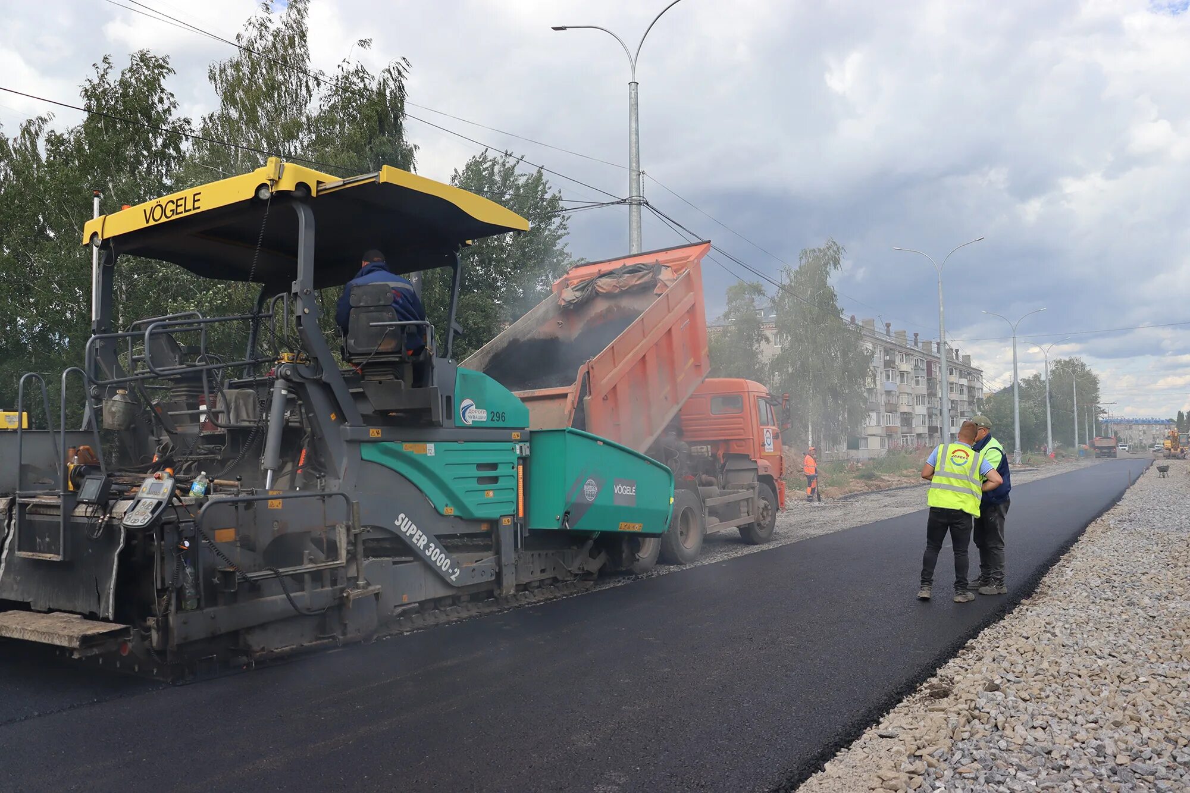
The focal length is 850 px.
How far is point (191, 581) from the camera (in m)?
4.293
